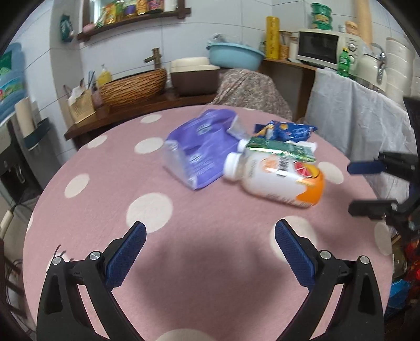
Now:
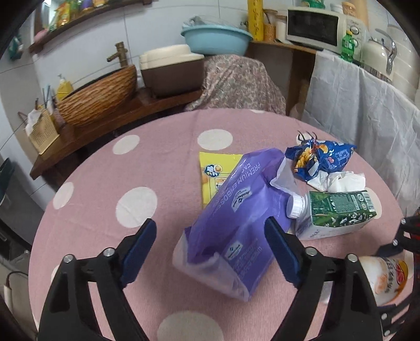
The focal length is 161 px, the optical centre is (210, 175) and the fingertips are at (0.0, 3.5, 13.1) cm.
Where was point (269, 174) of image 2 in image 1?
[227, 126]
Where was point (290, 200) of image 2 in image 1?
[238, 142]
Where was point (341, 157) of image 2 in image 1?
[297, 132]
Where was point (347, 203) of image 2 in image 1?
[282, 145]
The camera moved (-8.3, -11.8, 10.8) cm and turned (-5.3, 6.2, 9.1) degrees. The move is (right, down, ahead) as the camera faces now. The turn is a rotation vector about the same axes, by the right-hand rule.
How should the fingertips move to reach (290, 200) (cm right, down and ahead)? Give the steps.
Same point in image 1: (238, 142)
Lens distortion: too large to triangulate
Depth by eye ≈ 17.1 cm
Right of the camera ≈ 9.3 cm
Down from the camera ≈ 2.9 cm
Offset = (right, down, depth) − fingertips = (9.3, 2.9, 17.1) − (0.0, 3.5, 13.1) = (9.3, -0.6, 4.0) cm
Would the fingertips close on that exact spot? no
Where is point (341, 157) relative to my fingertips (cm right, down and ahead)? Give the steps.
Same point in image 1: (297, 132)
Lens distortion: too large to triangulate
Depth by eye ≈ 20.6 cm
Right of the camera ≈ 22.1 cm
Down from the camera ≈ -3.1 cm
Offset = (right, down, depth) − fingertips = (22.1, -3.1, 20.6) − (0.0, 3.5, 13.1) = (22.1, -6.6, 7.5) cm
Would the fingertips close on that exact spot? no
